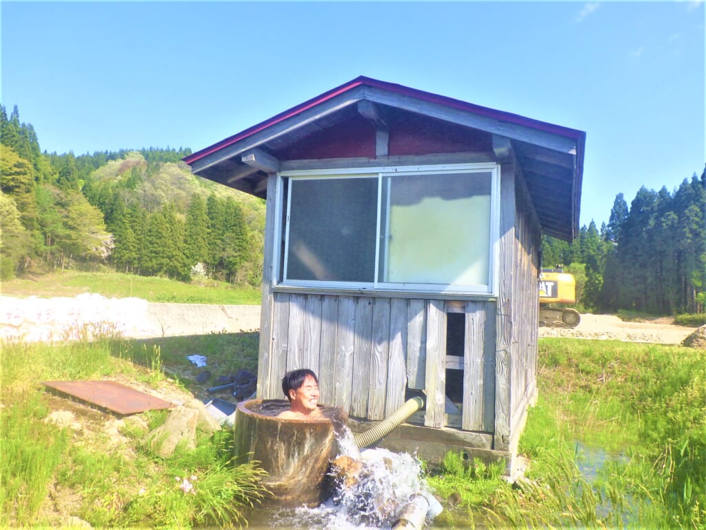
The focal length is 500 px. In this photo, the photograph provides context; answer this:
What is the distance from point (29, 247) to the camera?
39969 mm

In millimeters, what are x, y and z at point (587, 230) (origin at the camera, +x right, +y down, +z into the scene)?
(33153, -4917, 71062)

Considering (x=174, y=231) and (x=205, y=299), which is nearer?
(x=205, y=299)

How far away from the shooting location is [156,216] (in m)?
53.0

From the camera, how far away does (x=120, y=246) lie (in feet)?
171

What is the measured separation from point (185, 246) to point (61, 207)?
1196 cm

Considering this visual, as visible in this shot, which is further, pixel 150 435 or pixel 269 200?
pixel 269 200

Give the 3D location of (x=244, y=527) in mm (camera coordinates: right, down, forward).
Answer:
(-751, 1815, 3480)

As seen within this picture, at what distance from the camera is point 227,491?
12.1ft

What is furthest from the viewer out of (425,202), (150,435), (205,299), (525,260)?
(205,299)

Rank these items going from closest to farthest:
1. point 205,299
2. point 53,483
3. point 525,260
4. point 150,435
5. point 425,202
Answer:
point 53,483 → point 150,435 → point 425,202 → point 525,260 → point 205,299

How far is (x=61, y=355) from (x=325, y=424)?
162 inches

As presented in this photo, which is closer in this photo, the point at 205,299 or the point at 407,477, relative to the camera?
the point at 407,477

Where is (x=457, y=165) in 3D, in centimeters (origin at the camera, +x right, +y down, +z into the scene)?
(107, -102, 517)

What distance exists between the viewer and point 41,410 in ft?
13.8

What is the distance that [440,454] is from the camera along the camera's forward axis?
493cm

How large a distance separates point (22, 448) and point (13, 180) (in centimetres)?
4804

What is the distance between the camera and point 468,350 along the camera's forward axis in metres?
4.98

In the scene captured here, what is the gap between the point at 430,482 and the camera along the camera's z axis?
4578mm

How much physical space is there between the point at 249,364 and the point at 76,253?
154 feet

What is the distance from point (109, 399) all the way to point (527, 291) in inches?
234

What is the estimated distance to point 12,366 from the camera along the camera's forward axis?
17.0 ft

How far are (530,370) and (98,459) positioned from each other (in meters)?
7.10
